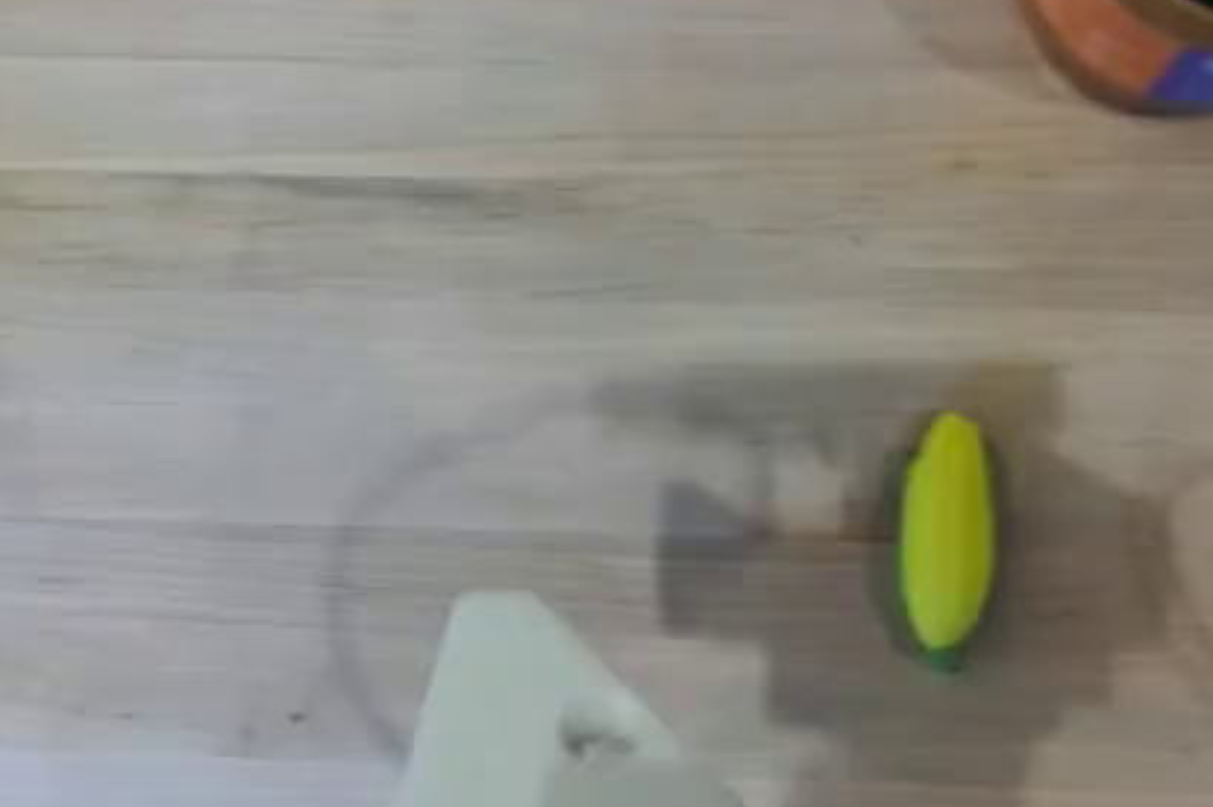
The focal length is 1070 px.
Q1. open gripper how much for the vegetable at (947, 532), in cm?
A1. 3.2

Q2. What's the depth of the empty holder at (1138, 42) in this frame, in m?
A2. 0.350

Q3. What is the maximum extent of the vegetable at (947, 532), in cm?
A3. 9.2

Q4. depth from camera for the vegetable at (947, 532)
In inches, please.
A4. 15.0

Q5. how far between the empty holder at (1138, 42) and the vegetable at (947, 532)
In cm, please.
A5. 17.4

